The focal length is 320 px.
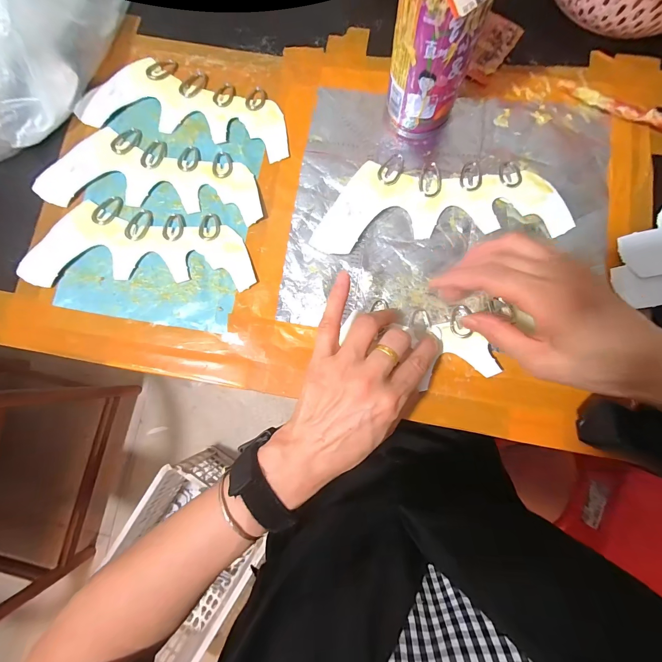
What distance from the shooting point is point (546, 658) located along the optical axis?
161 mm

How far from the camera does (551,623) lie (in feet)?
0.571

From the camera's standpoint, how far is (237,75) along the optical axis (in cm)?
33.2

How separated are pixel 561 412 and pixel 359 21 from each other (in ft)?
1.394

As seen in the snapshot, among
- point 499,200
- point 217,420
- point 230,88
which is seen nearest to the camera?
point 499,200

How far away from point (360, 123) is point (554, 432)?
33.1 centimetres

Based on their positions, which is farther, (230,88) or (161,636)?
(230,88)

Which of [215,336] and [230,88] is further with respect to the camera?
[230,88]

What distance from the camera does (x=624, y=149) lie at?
0.975 ft

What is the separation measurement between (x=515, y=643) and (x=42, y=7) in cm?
57.6

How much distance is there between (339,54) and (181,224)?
23.7 cm

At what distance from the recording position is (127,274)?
0.306 metres

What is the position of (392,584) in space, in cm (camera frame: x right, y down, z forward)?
(3.9, 16.3, 20.5)

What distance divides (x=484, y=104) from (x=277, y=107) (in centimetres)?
20.4

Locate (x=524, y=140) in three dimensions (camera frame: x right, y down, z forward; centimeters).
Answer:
(18.2, -17.9, 30.1)

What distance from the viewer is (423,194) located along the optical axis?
0.983ft

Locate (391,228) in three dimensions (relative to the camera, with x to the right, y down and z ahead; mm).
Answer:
(57, -97, 302)

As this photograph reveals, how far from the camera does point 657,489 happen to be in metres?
0.507

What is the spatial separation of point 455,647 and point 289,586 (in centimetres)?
11.9

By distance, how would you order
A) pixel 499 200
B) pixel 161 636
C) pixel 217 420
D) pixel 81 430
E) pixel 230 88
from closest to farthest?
pixel 161 636 → pixel 499 200 → pixel 230 88 → pixel 217 420 → pixel 81 430

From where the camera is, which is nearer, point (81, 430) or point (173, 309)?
point (173, 309)

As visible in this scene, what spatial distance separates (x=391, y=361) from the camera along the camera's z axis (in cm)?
22.7

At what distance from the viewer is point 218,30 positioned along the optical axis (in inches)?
13.57
